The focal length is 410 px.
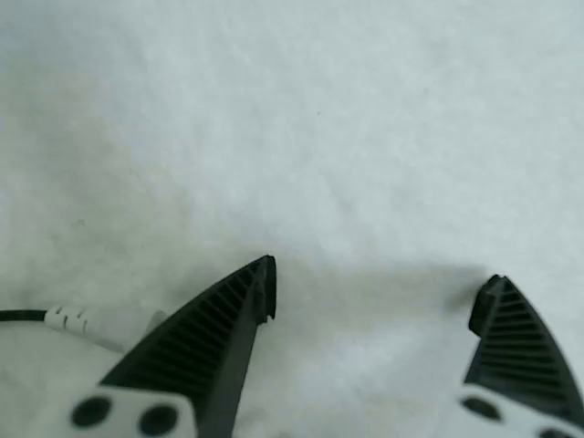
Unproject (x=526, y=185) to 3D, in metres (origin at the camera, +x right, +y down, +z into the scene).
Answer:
(0.066, -0.010, 0.121)

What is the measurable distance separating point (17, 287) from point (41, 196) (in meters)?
0.033

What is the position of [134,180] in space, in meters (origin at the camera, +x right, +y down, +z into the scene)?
(-0.051, -0.012, 0.128)

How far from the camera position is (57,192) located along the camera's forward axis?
0.130m

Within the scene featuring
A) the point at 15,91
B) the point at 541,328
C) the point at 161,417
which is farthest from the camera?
the point at 15,91

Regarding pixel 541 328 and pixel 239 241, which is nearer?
pixel 541 328

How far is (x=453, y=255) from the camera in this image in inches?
4.95

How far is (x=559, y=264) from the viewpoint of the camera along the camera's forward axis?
12.4 cm

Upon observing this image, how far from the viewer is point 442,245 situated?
0.412 feet

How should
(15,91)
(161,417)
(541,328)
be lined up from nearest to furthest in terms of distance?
1. (161,417)
2. (541,328)
3. (15,91)

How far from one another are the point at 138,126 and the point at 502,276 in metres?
0.115

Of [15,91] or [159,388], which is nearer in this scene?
[159,388]

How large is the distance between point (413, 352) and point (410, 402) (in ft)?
0.058

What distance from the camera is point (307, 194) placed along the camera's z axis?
0.411 feet

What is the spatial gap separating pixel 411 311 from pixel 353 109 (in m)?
0.065

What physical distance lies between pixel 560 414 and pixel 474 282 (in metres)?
0.055

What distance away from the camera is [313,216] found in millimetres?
127

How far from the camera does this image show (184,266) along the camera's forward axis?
0.132 meters

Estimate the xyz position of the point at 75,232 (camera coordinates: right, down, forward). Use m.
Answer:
(-0.072, 0.004, 0.132)

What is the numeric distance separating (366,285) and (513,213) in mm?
48

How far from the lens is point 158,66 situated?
0.122 metres

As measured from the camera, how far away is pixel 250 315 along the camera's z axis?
11.2cm

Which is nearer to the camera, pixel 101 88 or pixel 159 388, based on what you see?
pixel 159 388
